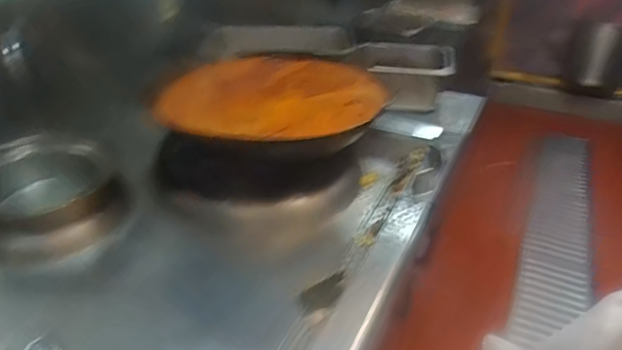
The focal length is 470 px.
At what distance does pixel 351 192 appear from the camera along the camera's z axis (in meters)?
1.15

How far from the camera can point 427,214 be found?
1.04 metres

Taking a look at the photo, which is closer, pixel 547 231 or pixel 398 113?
pixel 398 113

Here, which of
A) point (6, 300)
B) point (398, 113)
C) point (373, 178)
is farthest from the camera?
point (398, 113)

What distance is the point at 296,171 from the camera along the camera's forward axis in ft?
3.44

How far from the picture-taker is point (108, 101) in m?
1.57

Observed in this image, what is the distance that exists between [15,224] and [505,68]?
2.46m

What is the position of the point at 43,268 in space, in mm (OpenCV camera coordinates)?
(-556, 195, 987)

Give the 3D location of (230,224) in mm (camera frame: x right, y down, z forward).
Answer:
(-171, 104, 1008)

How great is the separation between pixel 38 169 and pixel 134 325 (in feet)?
1.86

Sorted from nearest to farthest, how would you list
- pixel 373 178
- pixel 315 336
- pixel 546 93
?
pixel 315 336 < pixel 373 178 < pixel 546 93

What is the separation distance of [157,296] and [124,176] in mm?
334

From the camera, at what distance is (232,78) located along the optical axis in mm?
1138

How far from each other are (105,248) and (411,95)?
0.87 m

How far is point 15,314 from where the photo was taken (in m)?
0.91

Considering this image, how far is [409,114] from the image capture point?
4.493 feet

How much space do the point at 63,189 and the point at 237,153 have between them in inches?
17.71

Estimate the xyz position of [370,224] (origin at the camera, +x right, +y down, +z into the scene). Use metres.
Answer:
(0.134, 0.111, 1.071)

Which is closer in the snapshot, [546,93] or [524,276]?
[524,276]

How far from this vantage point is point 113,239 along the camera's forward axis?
1030mm

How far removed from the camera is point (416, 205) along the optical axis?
3.406ft

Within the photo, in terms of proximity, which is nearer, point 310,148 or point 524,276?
point 310,148

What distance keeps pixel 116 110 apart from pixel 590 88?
93.02 inches
